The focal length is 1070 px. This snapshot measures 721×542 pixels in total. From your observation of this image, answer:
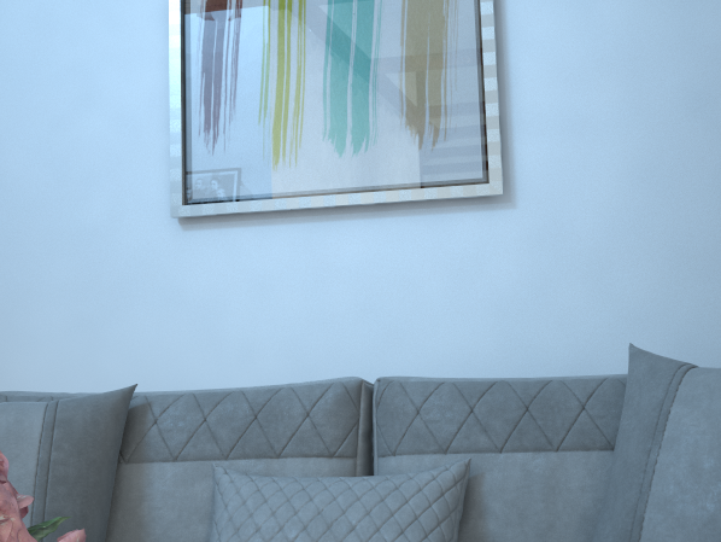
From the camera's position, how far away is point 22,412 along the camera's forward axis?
2319mm

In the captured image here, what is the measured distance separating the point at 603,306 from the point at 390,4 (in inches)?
40.7

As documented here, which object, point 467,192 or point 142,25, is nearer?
point 467,192

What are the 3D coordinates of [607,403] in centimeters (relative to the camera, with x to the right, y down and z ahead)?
(51, 27, 219)

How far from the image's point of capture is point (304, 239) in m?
3.05

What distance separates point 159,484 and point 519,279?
1.09 m

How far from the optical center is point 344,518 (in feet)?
6.83

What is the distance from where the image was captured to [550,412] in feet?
7.27

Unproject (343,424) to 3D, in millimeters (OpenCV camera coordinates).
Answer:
(-36, 328, 2338)

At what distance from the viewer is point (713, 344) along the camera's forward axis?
2745 millimetres

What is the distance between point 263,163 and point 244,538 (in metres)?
1.26

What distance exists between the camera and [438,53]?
2.95m

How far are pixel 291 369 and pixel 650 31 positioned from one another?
136 centimetres

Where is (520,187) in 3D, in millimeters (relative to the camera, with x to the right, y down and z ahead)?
(438, -228, 2899)

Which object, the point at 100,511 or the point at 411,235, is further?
the point at 411,235

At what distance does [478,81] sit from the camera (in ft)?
9.57

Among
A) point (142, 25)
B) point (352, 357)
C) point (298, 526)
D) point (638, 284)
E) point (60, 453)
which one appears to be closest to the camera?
point (298, 526)

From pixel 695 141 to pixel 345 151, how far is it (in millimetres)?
959

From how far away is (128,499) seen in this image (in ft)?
7.83

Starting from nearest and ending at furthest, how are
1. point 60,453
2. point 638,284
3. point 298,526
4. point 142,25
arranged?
point 298,526 < point 60,453 < point 638,284 < point 142,25

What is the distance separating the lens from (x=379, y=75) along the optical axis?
9.81ft

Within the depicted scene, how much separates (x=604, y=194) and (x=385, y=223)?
612 mm
